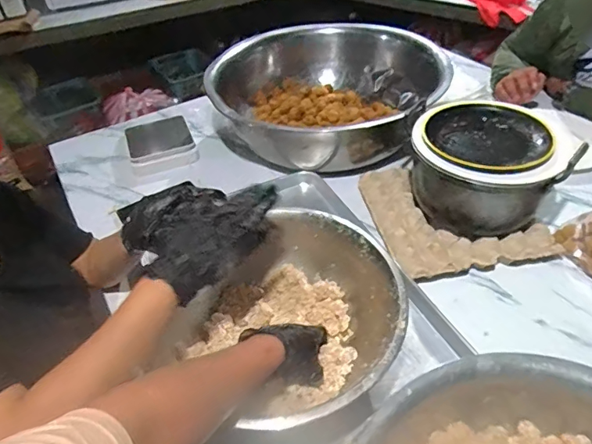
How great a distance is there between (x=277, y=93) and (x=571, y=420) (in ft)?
3.358

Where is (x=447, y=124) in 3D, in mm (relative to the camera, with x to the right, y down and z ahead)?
(274, -176, 835)

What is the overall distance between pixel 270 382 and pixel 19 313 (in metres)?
0.362

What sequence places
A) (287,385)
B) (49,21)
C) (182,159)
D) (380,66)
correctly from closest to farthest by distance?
(287,385) → (182,159) → (380,66) → (49,21)

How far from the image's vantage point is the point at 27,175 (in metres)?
2.254

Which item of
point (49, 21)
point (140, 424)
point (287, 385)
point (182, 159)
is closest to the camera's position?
point (140, 424)

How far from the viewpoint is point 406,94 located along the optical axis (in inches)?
47.80

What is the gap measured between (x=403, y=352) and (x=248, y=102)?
85.0 cm

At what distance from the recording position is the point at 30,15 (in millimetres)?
2084

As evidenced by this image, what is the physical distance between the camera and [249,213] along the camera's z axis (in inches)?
23.95

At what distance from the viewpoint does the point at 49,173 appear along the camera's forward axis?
2.285m

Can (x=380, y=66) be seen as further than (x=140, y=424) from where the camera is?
Yes

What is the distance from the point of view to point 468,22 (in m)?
2.314

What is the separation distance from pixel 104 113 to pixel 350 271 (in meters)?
2.000

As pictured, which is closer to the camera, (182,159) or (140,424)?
(140,424)

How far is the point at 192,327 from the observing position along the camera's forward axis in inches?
27.44

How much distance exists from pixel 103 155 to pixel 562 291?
3.440ft

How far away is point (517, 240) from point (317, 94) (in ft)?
2.194

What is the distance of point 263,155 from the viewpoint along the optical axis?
1.075 metres

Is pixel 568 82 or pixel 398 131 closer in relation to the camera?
pixel 398 131

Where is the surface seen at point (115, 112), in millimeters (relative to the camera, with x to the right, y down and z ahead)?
(-905, -547, 2295)

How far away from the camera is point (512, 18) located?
183.0 cm

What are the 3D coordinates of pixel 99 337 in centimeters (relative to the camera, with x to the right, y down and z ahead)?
(-21.5, 12.6, 50.7)
